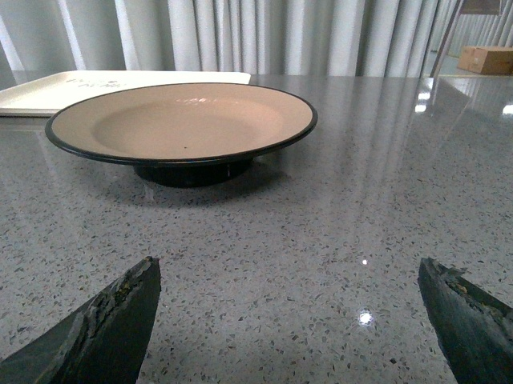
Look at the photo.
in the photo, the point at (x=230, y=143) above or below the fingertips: Above
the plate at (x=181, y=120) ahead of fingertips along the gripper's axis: 25.9 cm
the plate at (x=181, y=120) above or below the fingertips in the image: Above
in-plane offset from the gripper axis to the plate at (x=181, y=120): Left: 8.9 cm; down: 3.1 cm
